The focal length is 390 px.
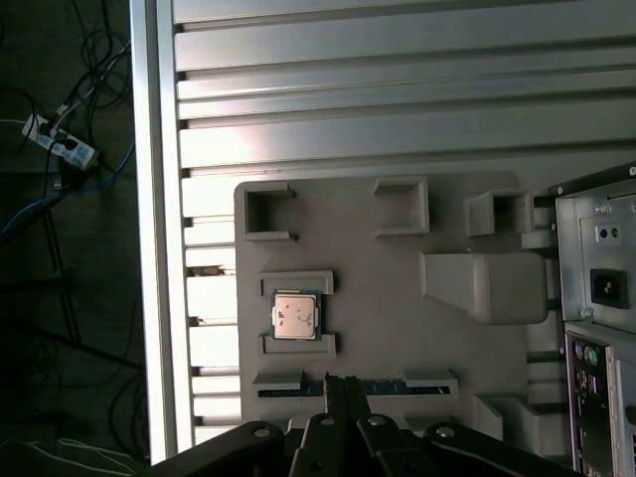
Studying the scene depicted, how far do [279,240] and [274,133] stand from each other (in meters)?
0.09

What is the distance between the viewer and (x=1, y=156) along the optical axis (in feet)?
3.85

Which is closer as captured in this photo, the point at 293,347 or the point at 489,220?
the point at 489,220

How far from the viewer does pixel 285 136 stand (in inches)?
12.30

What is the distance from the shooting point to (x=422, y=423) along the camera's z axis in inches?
11.54

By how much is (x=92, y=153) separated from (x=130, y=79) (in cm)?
25.1

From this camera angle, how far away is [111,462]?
1.18 meters

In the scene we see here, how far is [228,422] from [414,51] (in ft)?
1.08

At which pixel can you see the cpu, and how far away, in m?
(295,317), 0.289 m

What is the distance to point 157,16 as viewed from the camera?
0.32 meters

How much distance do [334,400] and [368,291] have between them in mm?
177

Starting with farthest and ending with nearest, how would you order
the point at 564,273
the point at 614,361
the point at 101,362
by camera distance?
the point at 101,362
the point at 564,273
the point at 614,361

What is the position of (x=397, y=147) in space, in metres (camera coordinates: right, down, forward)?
(0.062, -0.076, 0.308)

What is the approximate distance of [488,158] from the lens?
0.999 feet

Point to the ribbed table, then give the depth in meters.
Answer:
(214, 148), 0.315 meters

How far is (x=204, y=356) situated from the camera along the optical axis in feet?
1.03

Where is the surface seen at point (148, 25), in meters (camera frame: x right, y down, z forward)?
(-0.139, -0.179, 0.319)

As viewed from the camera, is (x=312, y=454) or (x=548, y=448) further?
(x=548, y=448)

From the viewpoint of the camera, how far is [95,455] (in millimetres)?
1182
